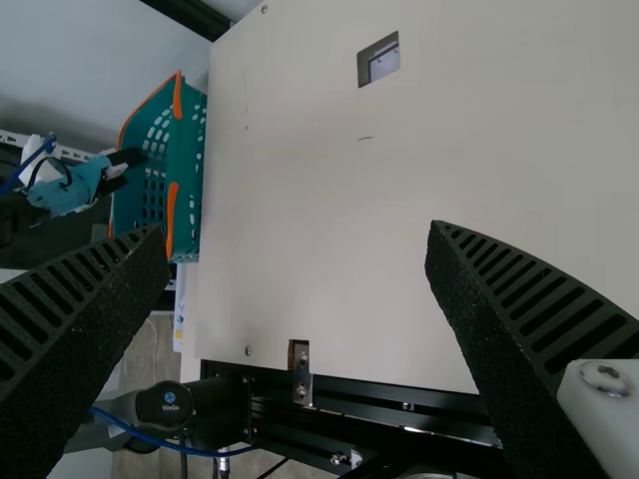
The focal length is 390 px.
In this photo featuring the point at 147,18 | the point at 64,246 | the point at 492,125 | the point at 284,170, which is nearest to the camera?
the point at 492,125

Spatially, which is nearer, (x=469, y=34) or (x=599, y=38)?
(x=599, y=38)

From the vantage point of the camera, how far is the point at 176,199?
687 mm

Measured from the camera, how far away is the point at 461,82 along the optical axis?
401mm

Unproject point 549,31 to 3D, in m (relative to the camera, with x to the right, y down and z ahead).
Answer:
(0.207, -0.187, 0.349)

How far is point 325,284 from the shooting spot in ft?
1.619

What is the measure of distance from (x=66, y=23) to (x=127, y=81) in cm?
19.8

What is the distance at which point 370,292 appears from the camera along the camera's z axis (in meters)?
0.446

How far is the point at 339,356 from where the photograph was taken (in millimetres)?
464

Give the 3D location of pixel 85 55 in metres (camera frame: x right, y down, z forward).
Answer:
(-0.519, -0.406, 0.856)

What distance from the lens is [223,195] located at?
681 millimetres

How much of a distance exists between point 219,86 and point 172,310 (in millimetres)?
1187

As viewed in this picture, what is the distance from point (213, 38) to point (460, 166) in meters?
0.607

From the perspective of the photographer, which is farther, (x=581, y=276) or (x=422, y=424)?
(x=422, y=424)

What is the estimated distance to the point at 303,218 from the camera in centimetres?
53.6

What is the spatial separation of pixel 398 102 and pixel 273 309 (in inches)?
12.55

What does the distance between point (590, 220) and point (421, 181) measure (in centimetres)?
16.0

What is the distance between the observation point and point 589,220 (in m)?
0.312

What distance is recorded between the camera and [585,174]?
317mm

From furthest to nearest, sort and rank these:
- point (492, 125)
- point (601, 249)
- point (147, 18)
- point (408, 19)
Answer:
point (147, 18) > point (408, 19) > point (492, 125) > point (601, 249)

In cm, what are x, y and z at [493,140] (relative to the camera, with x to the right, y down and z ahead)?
(16.6, -9.5, 37.2)

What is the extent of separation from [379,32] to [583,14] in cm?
22.5
